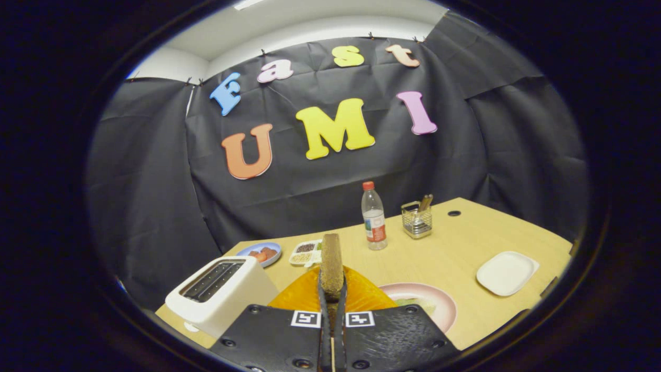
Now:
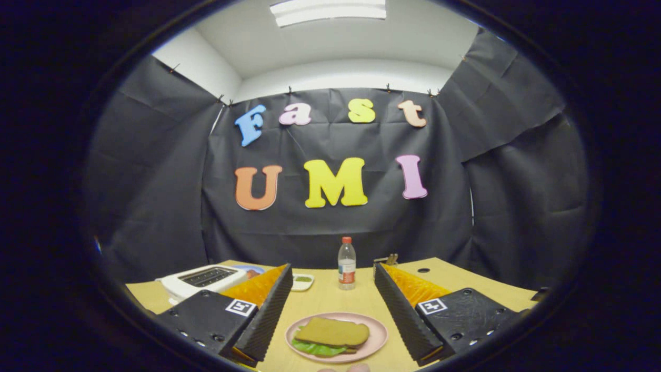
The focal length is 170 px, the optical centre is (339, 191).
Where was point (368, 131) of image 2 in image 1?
[359, 73]
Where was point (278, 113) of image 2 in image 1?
[255, 74]
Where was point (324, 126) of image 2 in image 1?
[309, 75]
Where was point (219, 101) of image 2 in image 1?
[187, 84]
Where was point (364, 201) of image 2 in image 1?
[372, 141]
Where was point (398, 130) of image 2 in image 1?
[391, 70]
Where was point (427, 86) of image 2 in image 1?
[411, 34]
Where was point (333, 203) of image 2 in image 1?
[337, 149]
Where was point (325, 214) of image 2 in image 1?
[331, 163]
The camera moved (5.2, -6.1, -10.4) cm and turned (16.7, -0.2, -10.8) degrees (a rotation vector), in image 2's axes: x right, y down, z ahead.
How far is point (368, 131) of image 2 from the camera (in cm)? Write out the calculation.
In image 1: (359, 73)
Lens distortion: too large to triangulate
Depth by eye ≈ 104.6 cm
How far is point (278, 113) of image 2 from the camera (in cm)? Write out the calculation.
In image 1: (255, 74)
Lens distortion: too large to triangulate
Depth by eye ≈ 106.9 cm
